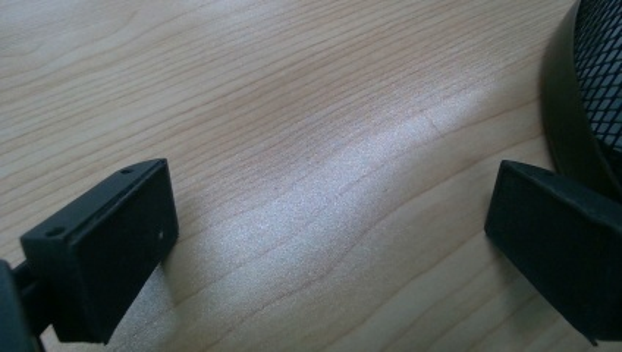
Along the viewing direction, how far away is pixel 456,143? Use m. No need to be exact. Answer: 0.12
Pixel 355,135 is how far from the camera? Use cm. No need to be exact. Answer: 12
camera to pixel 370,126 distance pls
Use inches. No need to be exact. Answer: 5
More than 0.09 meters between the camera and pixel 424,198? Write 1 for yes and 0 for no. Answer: 1
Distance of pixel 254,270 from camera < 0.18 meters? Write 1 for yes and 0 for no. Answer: 1
